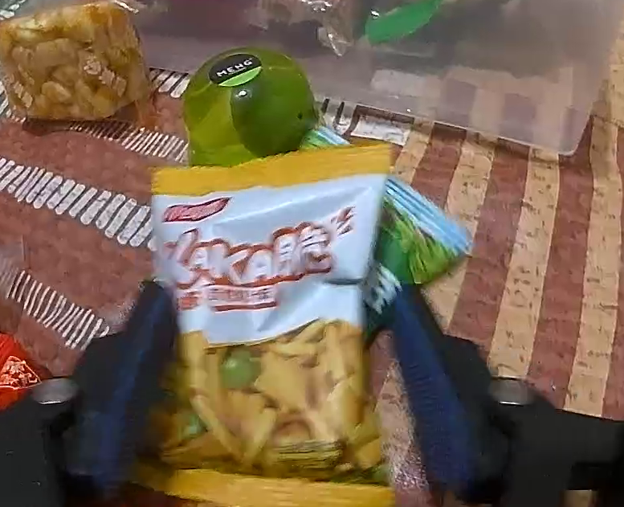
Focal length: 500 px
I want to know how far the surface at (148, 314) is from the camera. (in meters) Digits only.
0.096
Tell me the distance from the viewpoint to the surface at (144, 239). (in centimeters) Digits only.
15.7
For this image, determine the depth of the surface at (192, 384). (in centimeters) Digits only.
9.6
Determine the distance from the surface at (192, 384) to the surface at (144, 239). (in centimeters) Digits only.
7.5
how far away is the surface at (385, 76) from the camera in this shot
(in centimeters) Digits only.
16.1
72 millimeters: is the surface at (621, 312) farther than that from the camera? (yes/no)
yes
